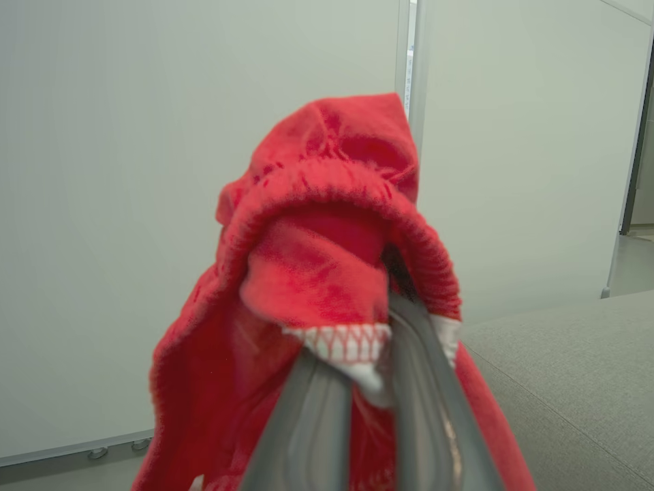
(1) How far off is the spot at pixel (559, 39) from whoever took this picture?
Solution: 88 cm
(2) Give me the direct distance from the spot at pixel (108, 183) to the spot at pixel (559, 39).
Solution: 122 cm
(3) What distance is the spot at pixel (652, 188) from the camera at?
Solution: 357 cm
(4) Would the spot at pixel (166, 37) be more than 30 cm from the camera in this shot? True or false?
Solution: true
